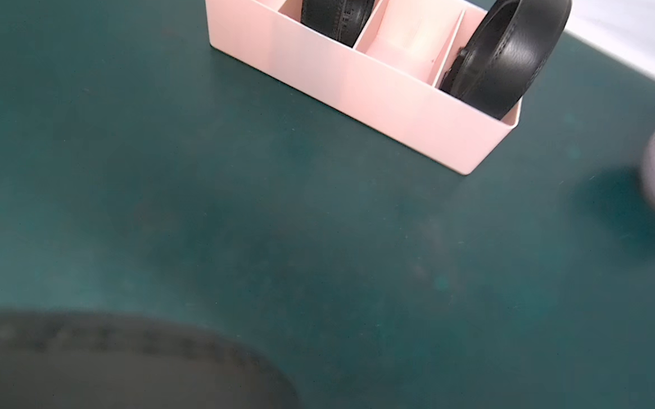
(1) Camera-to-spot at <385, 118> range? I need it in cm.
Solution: 38.5 centimeters
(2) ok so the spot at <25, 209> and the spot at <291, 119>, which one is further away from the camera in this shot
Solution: The spot at <291, 119>
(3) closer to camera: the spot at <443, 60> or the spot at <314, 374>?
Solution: The spot at <314, 374>
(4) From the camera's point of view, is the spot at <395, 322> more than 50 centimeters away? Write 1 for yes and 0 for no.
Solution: 0
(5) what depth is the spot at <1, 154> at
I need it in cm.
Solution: 29.3 centimeters
